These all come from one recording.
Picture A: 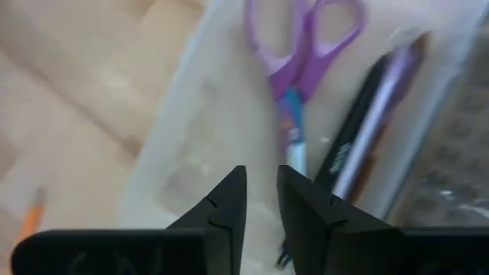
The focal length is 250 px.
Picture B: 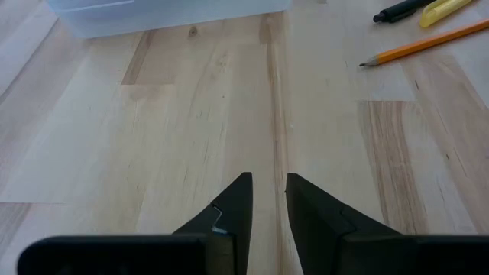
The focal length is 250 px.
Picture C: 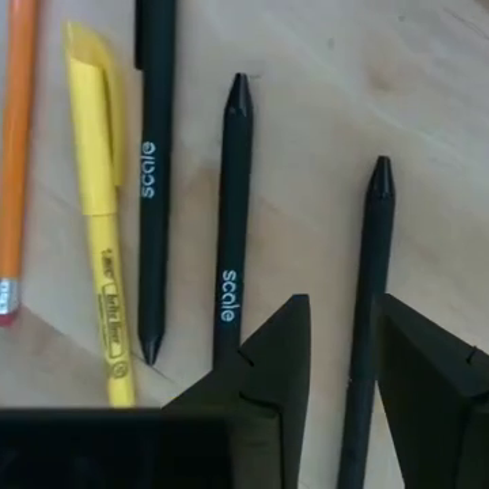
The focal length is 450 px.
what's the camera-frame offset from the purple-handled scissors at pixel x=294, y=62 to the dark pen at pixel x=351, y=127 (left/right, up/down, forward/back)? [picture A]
34 millimetres right; 42 millimetres down; 4 millimetres back

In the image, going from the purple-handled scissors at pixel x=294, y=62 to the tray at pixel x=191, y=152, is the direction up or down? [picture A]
down

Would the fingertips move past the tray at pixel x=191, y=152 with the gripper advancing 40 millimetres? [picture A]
no

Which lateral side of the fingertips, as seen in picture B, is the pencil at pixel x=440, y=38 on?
right

